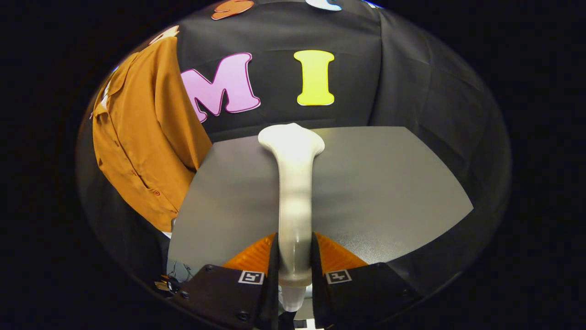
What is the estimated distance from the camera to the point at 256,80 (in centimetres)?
48.8

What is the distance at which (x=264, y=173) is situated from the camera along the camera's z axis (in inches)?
9.99

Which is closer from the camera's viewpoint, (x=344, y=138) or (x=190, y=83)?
(x=344, y=138)

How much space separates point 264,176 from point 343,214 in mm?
144

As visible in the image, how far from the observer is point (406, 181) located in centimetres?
21.3

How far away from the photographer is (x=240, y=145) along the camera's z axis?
1.081ft

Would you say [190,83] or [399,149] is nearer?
[399,149]

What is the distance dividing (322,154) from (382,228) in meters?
0.18

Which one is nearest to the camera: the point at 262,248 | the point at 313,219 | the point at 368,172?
the point at 262,248

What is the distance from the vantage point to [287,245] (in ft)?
0.41

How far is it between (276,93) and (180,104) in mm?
456

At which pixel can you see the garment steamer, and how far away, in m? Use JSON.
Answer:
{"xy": [294, 183], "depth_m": 0.178}

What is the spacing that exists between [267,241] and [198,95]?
0.70 m

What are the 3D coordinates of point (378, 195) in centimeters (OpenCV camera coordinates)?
(12.5, 4.2, 20.2)

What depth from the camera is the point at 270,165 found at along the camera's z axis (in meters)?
0.27

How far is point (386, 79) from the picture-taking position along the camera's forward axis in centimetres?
48.7

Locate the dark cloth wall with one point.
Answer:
[412, 68]

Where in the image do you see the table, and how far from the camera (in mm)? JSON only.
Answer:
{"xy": [389, 183], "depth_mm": 216}

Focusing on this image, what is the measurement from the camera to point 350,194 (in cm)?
21.0

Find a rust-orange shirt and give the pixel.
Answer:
(142, 133)

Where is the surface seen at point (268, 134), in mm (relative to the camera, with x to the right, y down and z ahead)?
(-50, -75, 259)
